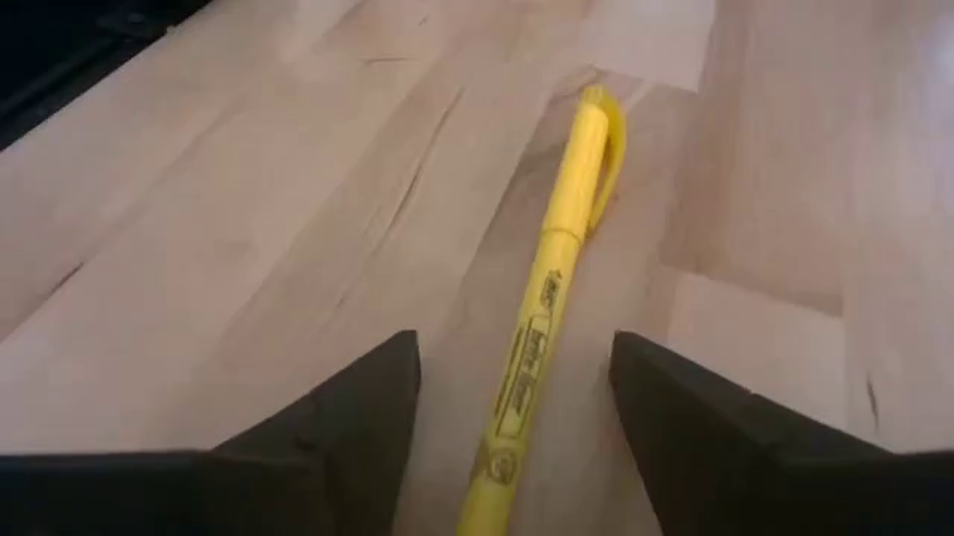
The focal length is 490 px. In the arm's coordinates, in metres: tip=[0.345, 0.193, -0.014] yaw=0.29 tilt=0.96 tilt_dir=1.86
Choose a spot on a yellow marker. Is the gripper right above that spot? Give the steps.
Yellow marker: at (577, 206)
Where the gripper would land: (520, 353)
Error right in the image ≈ 0.016 m
Error up in the image ≈ 0.039 m
Image right, in the arm's axes = (cos(yaw), sin(yaw)) = (cos(0.29), sin(0.29)) = (0.958, 0.286)
Image up, in the arm's axes = (-sin(yaw), cos(yaw)) = (-0.286, 0.958)
Move = error right * image right + error up * image up = 0.016 * (0.958, 0.286) + 0.039 * (-0.286, 0.958) = (0.004, 0.042) m
Goal = tip + move = (0.345, 0.193) + (0.004, 0.042) = (0.349, 0.235) m
Length of the move = sqrt(0.004^2 + 0.042^2) = 0.042 m
Lined up (within 0.02 m)? 0.042 >= 0.02, so no
